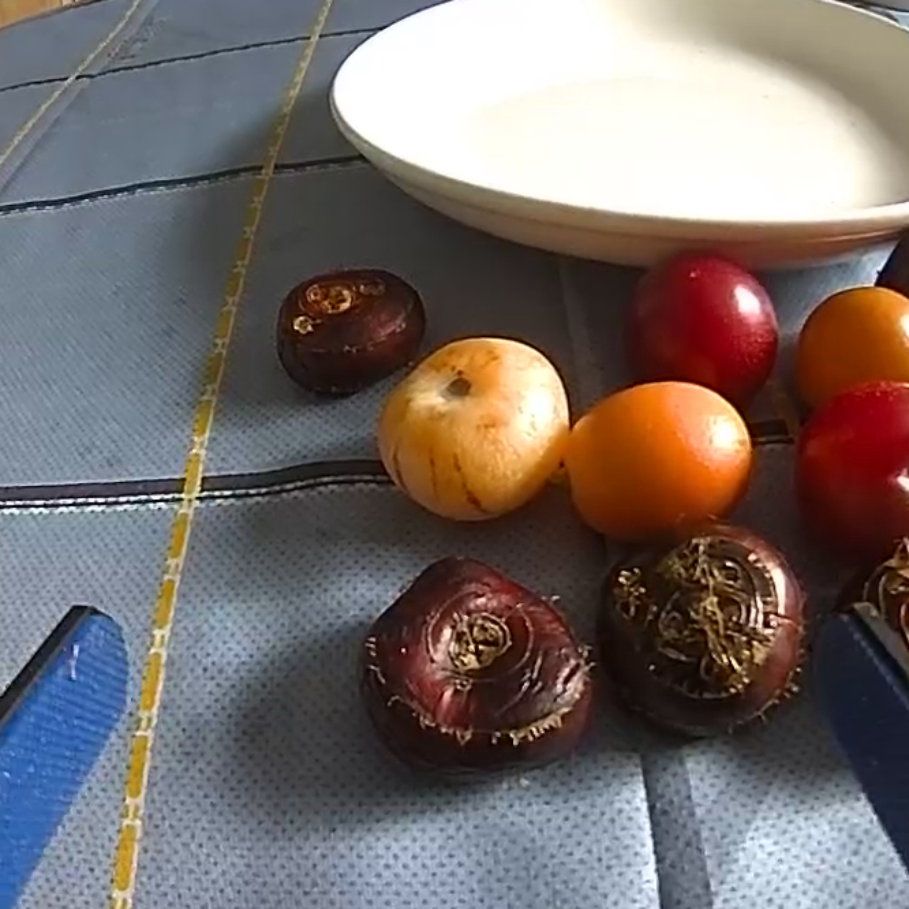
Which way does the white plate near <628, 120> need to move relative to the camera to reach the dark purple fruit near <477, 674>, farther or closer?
Closer
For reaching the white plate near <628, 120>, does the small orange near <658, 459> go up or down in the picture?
Up
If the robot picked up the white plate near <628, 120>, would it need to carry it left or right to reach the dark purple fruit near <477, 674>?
Left
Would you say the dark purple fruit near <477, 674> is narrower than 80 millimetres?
Yes
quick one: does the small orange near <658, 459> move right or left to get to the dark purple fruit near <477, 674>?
Left
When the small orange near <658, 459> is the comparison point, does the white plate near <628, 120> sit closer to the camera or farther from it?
Farther
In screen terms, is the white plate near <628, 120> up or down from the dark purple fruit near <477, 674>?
Up
